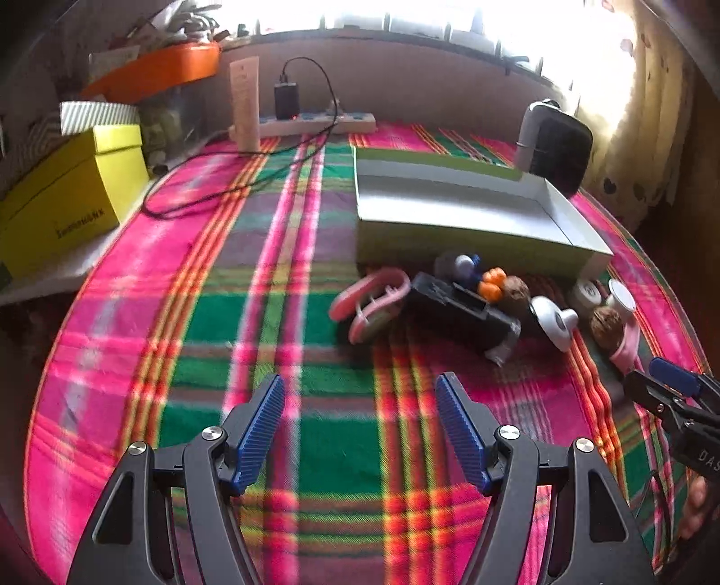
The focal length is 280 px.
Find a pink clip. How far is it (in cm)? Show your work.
Position in the image: (383, 289)
Endpoints: (357, 282), (388, 321)
Size in the image = √((388 − 357)² + (321 − 282)²) = 50 px
Actual size ≈ 2.7 cm
Distance from the camera = focal length × actual size / size in the image = 280 × 2.7 / 50 = 15.1 cm
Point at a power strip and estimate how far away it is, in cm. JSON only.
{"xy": [306, 123], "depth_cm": 37.9}
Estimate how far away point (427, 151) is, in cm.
36.6
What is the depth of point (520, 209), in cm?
26.4
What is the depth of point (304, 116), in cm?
39.9
